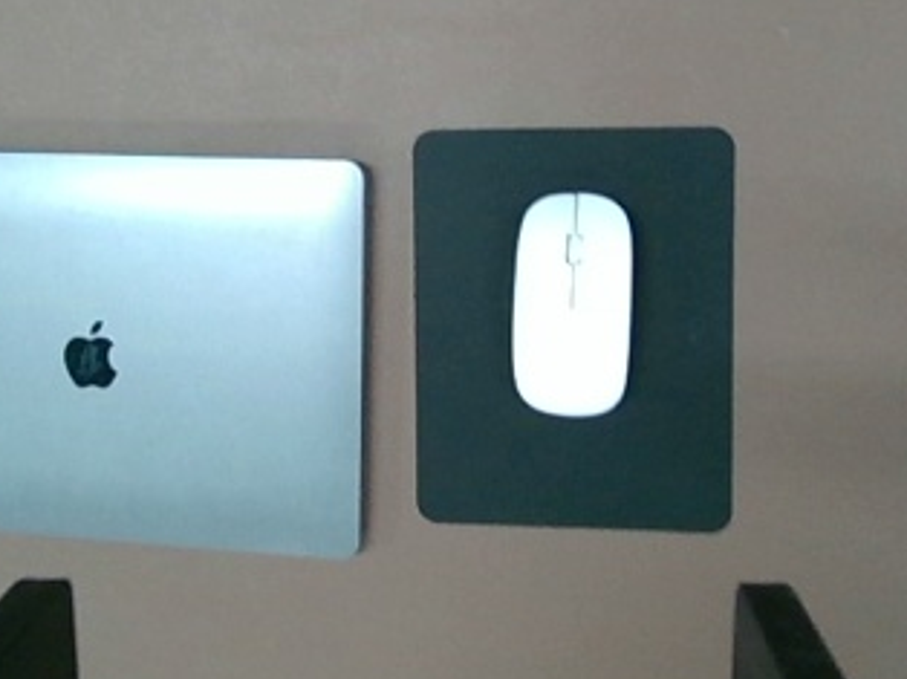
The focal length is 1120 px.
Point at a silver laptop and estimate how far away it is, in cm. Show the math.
Location: (96, 348)
Opposite edges: (94, 536), (103, 158)
Span in the image = sqrt((103 - 94)**2 + (536 - 158)**2) = 378 px
Physical span ~ 20.9 cm
Distance = focal length * physical span / span in the image = 1120 * 20.9 / 378 = 61.9 cm
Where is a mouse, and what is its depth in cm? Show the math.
Location: (570, 307)
Opposite edges: (571, 192), (571, 417)
Span in the image = 417 - 192 = 225 px
Physical span ~ 11.6 cm
Distance = focal length * physical span / span in the image = 1120 * 11.6 / 225 = 57.7 cm
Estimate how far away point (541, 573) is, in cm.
59.1
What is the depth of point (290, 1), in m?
0.588
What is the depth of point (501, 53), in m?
0.576
